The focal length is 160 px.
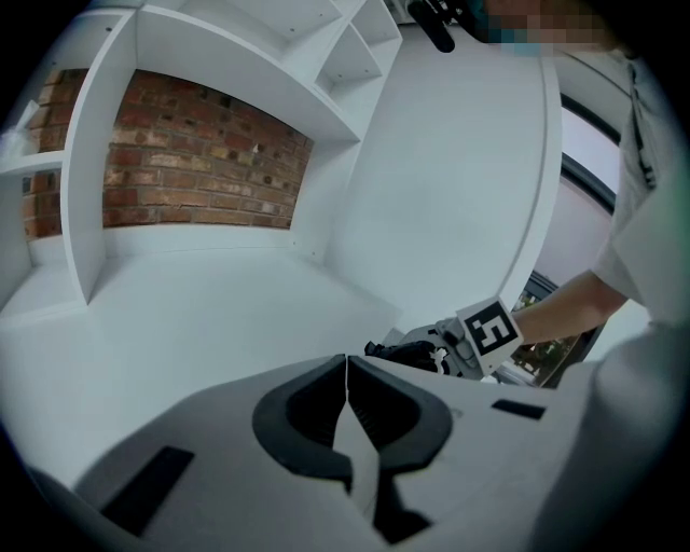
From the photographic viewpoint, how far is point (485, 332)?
6.10 inches

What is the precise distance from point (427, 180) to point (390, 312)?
20.38 inches

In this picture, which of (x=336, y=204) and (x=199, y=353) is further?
(x=336, y=204)

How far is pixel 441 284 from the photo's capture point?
58.4cm

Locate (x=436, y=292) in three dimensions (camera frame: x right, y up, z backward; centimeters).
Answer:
(36.5, -6.8, -59.4)

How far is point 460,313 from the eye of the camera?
0.619 feet

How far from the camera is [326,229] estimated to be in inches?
25.38

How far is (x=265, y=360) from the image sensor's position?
0.220 meters

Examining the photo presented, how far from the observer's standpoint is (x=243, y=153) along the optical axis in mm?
476

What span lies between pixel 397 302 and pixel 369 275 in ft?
0.519

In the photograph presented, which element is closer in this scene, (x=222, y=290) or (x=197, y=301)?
(x=197, y=301)

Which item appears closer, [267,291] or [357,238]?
[267,291]

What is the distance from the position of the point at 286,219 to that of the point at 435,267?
74.4 cm

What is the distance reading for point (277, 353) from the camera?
0.790 ft

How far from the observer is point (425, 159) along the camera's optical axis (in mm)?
532

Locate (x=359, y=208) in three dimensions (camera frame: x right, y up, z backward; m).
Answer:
(0.061, 0.267, -0.618)

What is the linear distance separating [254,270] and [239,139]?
1.645ft

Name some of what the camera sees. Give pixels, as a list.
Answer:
- red brick wall (194,161)
